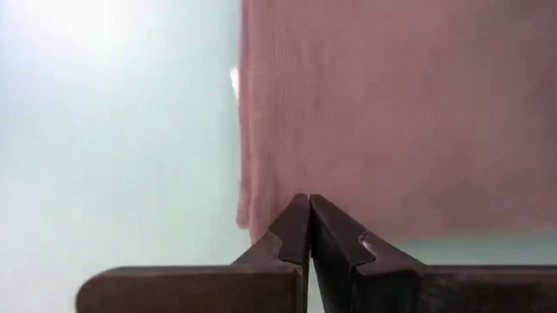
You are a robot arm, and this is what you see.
Q: depth of the small white tag seen at <233, 79>
Answer in centimetres. No need to be exact.
A: Around 17 cm.
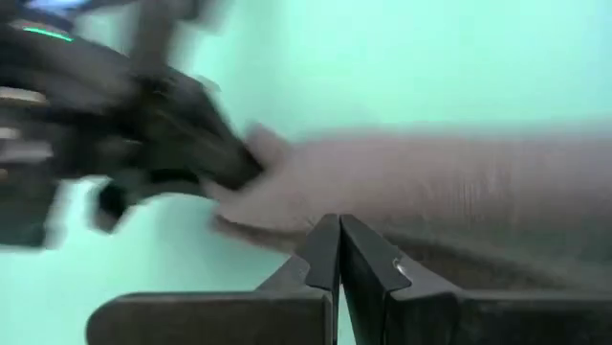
Q: depth of the spot at pixel <44, 212>
Answer in centimetres. No need to be exact.
A: Around 13 cm.
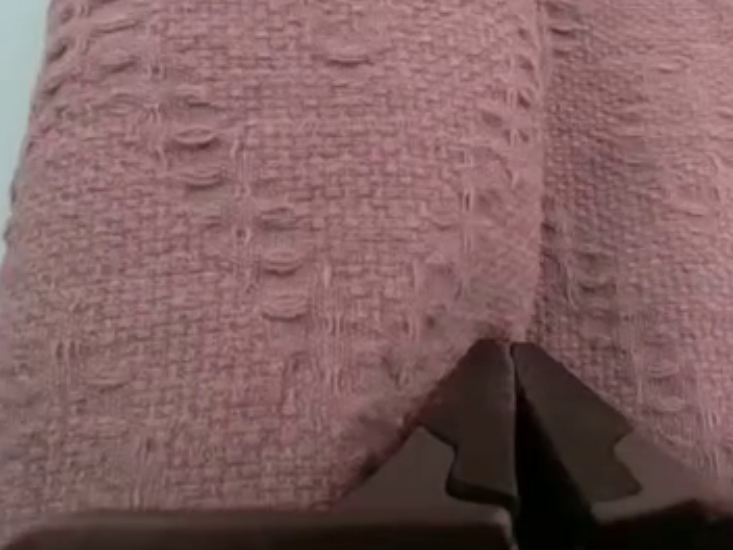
Q: depth of the towel seen at <450, 151>
Answer in centimetres. No need to be exact.
A: Around 11 cm.
